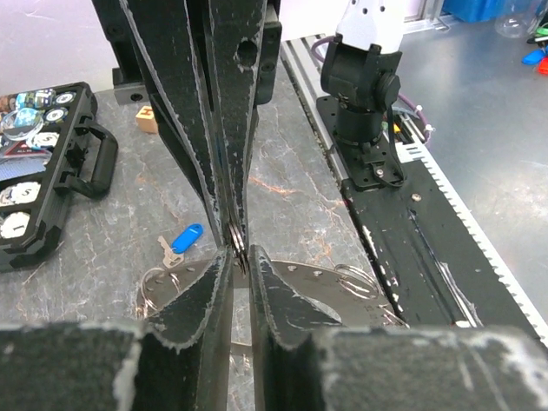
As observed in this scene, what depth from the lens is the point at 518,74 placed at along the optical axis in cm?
62.7

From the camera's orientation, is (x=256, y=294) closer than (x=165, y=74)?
Yes

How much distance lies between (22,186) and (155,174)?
0.564ft

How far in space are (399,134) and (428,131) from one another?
3.8 centimetres

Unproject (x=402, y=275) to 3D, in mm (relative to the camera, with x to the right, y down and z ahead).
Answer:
(138, 76, 418)

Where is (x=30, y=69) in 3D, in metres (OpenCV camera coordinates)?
(-0.454, -0.255, 0.664)

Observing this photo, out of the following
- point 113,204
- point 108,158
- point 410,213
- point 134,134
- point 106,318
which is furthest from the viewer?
point 134,134

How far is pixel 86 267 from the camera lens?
0.444 m

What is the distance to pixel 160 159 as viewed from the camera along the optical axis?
0.557m

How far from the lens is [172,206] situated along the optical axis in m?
0.498

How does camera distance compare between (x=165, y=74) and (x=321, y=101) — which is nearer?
(x=165, y=74)

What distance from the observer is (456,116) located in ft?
1.881

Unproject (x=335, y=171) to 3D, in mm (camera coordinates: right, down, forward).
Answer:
(84, -47, 528)

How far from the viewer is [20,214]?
0.434m

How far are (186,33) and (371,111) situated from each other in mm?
388

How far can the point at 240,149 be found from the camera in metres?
0.141

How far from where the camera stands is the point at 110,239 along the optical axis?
469 mm

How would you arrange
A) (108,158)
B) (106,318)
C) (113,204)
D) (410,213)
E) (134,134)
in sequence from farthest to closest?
(134,134) > (108,158) > (113,204) > (410,213) > (106,318)

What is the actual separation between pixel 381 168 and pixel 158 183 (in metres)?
0.307

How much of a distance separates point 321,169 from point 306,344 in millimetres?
498

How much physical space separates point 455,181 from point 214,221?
1.418 feet

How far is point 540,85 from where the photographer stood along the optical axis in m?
0.606

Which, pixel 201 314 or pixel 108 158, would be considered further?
pixel 108 158
